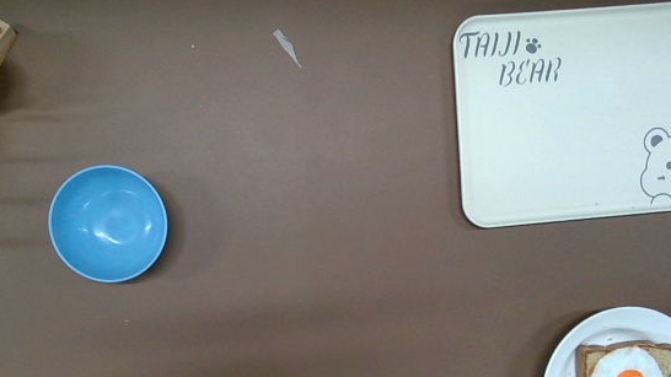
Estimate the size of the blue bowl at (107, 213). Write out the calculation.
Physical size: about 13.4 cm
Edges: (48, 224), (167, 224)
Size in pixels = 167 - 48 = 119 px
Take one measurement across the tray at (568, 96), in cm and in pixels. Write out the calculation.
Physical size: about 26.3 cm
Edges: (565, 12), (579, 219)
Size in pixels = sqrt((579 - 565)^2 + (219 - 12)^2) = 207 px
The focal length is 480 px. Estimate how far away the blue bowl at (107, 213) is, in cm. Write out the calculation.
Distance from the camera = focal length * physical size / size in pixels = 480 * 13.4 / 119 = 54.1 cm
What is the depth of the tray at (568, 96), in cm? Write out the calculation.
Distance from the camera = focal length * physical size / size in pixels = 480 * 26.3 / 207 = 61.0 cm
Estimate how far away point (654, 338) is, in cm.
61.7
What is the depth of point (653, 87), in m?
0.61
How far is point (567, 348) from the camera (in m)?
0.61
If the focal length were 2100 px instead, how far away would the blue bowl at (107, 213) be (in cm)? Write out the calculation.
Distance from the camera = focal length * physical size / size in pixels = 2100 * 13.4 / 119 = 236.5 cm
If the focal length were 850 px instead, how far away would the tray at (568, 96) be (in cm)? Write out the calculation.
Distance from the camera = focal length * physical size / size in pixels = 850 * 26.3 / 207 = 108.0 cm
